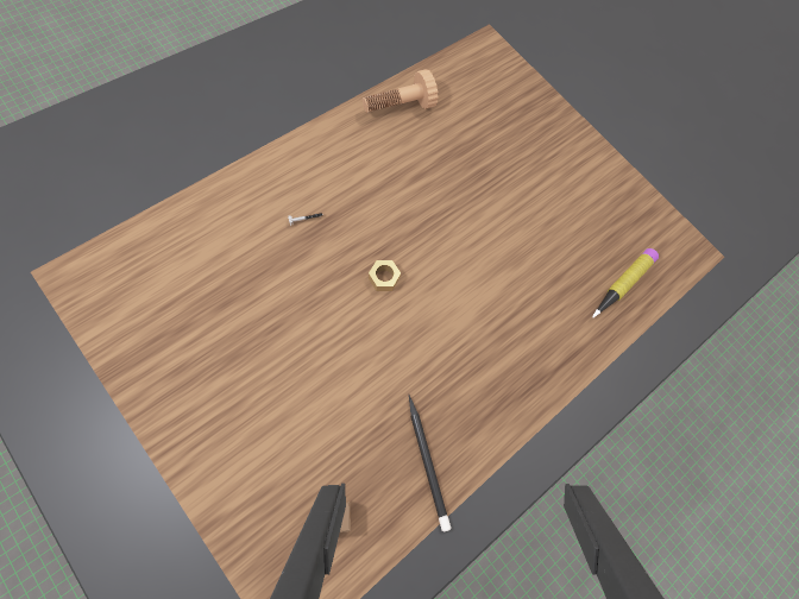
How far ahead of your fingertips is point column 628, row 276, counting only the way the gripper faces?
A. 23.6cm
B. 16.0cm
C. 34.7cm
C. 34.7cm

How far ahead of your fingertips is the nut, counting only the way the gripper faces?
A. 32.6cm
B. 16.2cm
A. 32.6cm

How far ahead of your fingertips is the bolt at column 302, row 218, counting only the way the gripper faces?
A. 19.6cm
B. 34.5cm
B. 34.5cm

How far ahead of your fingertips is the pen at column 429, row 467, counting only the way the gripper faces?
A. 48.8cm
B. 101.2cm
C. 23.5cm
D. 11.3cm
C. 23.5cm

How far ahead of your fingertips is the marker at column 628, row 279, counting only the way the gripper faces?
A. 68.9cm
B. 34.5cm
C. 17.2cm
B. 34.5cm

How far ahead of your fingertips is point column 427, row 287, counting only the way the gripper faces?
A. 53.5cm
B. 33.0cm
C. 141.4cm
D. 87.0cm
B. 33.0cm

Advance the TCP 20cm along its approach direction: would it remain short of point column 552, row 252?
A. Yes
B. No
A. Yes

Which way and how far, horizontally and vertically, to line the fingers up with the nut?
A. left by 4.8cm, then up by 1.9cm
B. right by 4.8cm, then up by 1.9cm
A. left by 4.8cm, then up by 1.9cm

